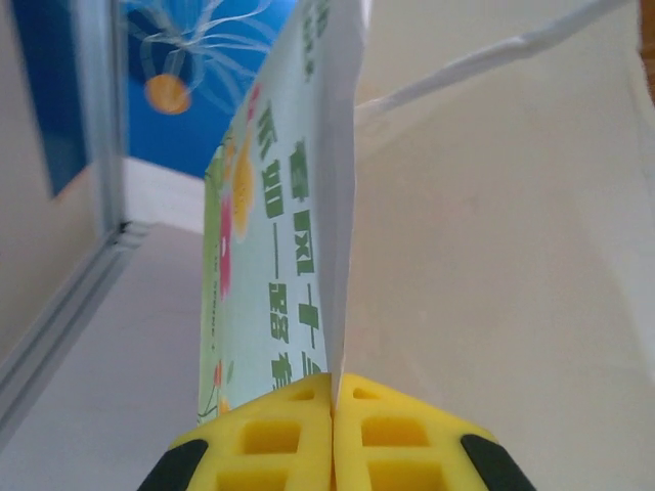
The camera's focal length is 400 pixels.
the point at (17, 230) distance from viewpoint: 49.1 centimeters
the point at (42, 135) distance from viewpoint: 48.2 centimeters
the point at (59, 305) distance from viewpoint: 60.9 centimeters
